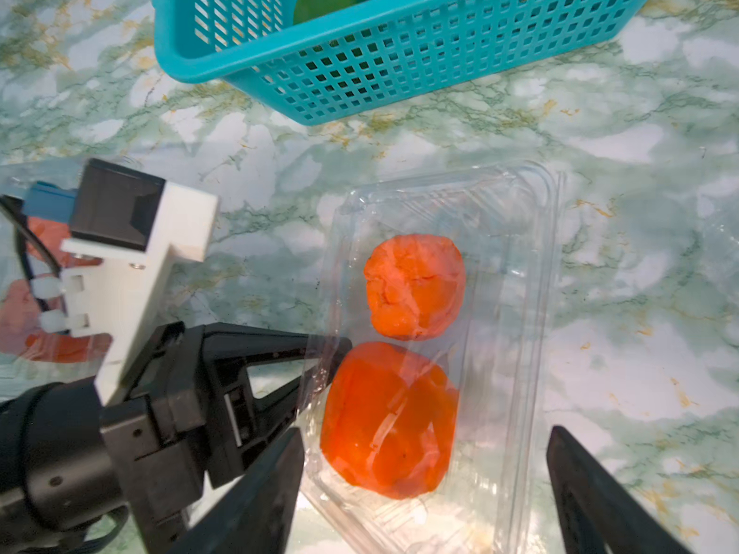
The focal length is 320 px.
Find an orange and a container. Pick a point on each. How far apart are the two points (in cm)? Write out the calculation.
Orange: pixel (388, 429), depth ≈ 15.4 cm
Container: pixel (491, 208), depth ≈ 24.8 cm
Offset across the image ≈ 13.6 cm
Depth offset = 24.8 - 15.4 = 9.4 cm
Distance = sqrt(offset across the image^2 + depth offset^2) = sqrt(13.6^2 + 9.4^2) = 16.5 cm
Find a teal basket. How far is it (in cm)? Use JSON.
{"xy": [419, 39], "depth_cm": 20.7}
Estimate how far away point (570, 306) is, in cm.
22.3
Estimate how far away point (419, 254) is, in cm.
18.6
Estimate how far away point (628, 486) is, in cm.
19.4
